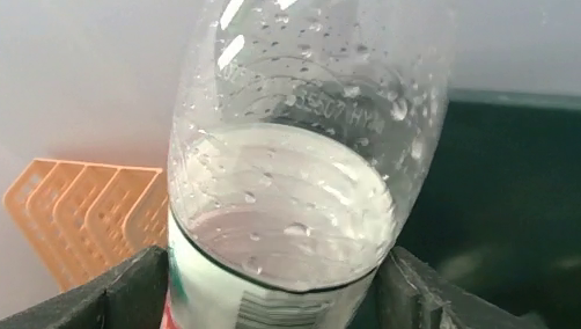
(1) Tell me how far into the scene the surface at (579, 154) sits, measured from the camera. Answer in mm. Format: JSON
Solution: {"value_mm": 288}
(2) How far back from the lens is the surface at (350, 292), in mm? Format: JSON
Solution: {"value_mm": 119}
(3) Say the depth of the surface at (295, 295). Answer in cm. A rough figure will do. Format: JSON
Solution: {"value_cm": 11}
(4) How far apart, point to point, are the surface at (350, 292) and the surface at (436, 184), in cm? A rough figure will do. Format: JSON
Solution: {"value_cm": 29}
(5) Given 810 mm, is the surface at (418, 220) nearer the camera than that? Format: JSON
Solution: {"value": true}
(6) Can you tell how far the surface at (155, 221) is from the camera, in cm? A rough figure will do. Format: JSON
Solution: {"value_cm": 57}
